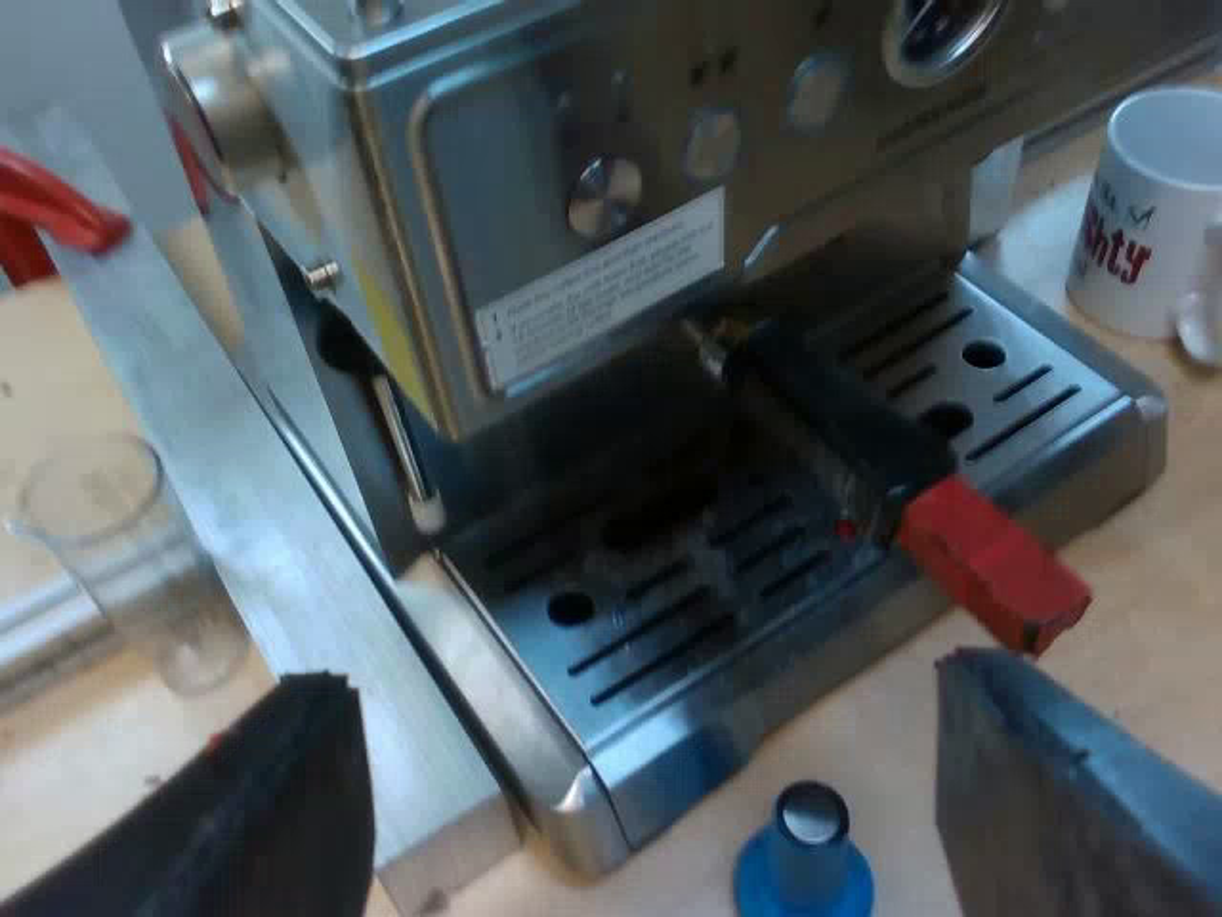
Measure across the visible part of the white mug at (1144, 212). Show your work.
Physical span ≈ 12.0 cm
Endpoints: (1144, 92), (1144, 337)
Span in the image = 337 - 92 = 245 px
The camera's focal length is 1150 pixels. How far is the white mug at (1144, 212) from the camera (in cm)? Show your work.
Distance from the camera = focal length * physical span / span in the image = 1150 * 12.0 / 245 = 56.3 cm
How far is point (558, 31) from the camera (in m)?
0.229
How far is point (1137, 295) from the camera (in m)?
0.584
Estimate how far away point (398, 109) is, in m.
0.221
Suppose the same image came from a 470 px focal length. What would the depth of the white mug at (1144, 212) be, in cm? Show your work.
Distance from the camera = focal length * physical span / span in the image = 470 * 12.0 / 245 = 23.0 cm
